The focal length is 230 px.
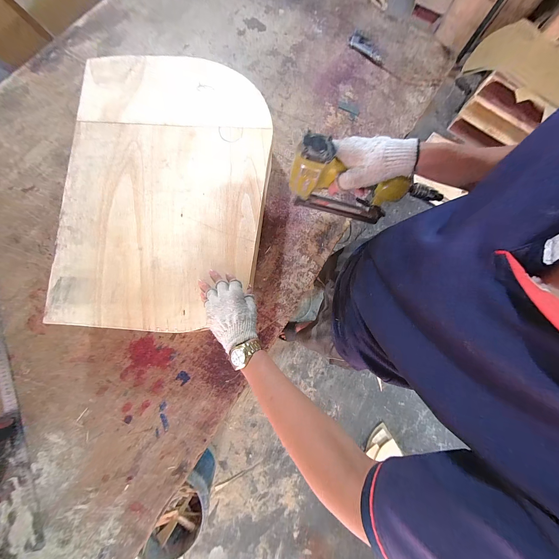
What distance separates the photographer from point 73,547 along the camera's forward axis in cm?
47.1

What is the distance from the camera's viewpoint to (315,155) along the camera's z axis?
361 millimetres

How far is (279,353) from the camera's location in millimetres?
1299

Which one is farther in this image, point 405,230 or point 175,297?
point 175,297

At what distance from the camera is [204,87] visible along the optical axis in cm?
59.1

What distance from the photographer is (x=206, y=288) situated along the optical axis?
1.593 feet

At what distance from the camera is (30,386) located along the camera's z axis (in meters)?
0.530

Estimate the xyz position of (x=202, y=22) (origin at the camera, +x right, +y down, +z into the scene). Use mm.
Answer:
(-254, -845, 773)

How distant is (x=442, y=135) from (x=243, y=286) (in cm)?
178.9

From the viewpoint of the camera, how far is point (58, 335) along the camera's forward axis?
557 mm

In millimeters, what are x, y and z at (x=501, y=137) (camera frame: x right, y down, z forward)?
(1359, -871, 1437)

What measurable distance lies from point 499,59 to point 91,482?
7.841ft

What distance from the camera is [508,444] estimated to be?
167 mm

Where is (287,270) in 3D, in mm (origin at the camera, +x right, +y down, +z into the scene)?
(23, -25, 636)

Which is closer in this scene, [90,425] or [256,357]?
[256,357]

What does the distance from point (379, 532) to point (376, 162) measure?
0.424 metres

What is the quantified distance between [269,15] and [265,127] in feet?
1.822

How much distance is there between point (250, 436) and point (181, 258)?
1.071 m

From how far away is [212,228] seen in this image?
52.1 centimetres

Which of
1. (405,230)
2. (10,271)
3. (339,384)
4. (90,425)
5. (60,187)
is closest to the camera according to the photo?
(405,230)

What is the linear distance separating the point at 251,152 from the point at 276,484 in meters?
1.405

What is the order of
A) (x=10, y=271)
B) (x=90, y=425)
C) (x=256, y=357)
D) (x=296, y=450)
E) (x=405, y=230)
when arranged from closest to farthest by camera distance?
1. (x=296, y=450)
2. (x=405, y=230)
3. (x=256, y=357)
4. (x=90, y=425)
5. (x=10, y=271)

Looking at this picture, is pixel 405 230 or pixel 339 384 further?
pixel 339 384
